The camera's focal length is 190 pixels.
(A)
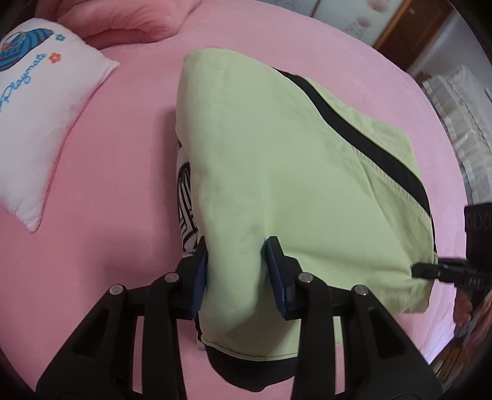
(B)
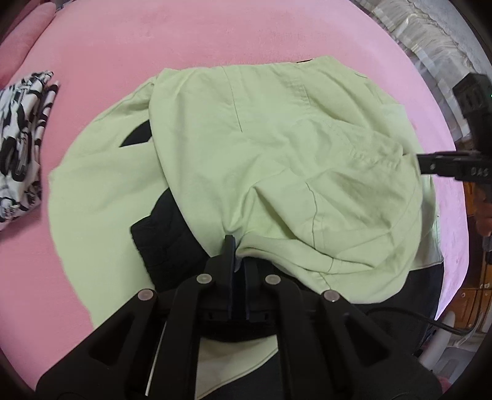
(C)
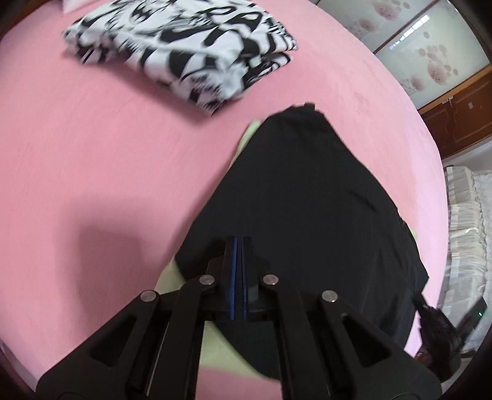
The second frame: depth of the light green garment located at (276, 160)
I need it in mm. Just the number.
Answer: 189
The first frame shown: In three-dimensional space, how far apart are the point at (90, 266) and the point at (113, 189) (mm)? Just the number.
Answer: 141
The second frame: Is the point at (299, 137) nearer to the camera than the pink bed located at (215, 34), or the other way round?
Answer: point at (299, 137)
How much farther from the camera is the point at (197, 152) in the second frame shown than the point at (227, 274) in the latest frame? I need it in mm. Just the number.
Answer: 82
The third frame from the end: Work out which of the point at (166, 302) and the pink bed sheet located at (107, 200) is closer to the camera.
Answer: point at (166, 302)
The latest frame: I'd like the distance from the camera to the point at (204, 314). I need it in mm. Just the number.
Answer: 67
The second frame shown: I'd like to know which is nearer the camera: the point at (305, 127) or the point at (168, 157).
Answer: point at (168, 157)
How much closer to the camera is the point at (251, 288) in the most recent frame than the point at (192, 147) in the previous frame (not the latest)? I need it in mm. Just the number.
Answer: 93
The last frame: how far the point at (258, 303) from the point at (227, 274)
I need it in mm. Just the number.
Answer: 22
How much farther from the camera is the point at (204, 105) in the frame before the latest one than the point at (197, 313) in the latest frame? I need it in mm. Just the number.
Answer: 128
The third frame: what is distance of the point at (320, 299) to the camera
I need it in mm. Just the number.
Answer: 66
